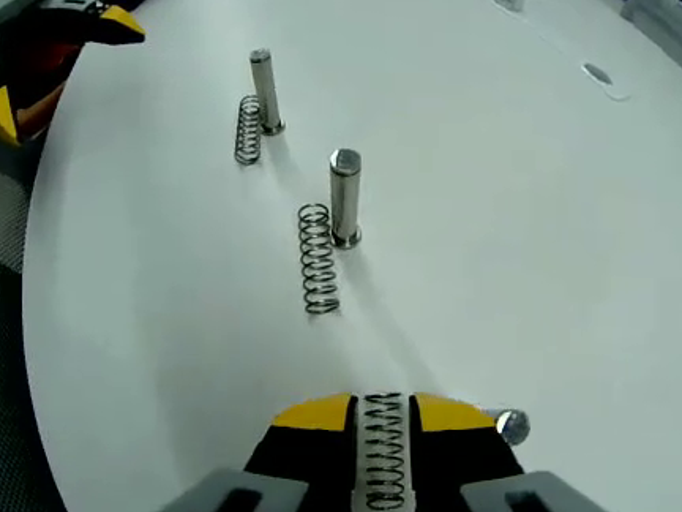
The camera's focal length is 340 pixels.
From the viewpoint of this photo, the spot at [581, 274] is 16 cm away.
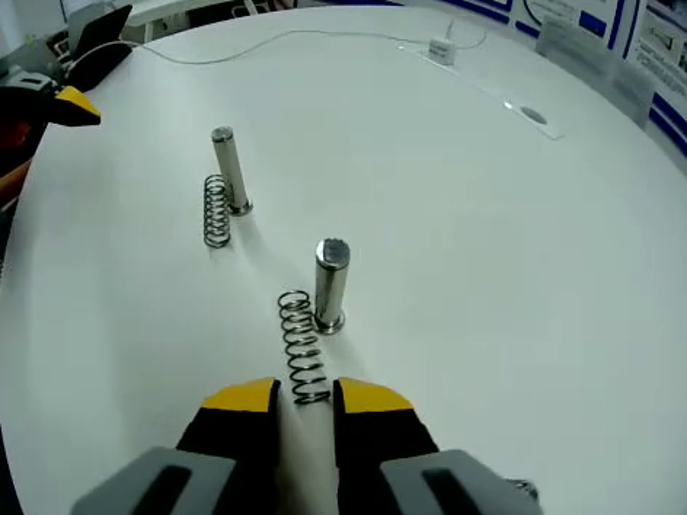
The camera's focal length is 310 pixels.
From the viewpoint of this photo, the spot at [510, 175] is 23 cm away.
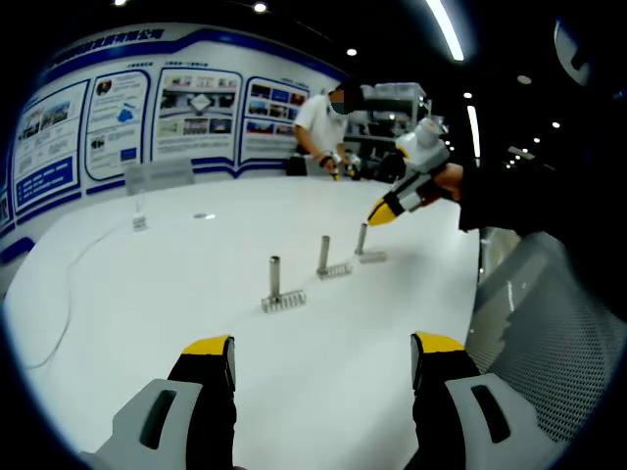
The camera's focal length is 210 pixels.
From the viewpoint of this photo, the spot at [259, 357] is 16 cm away.
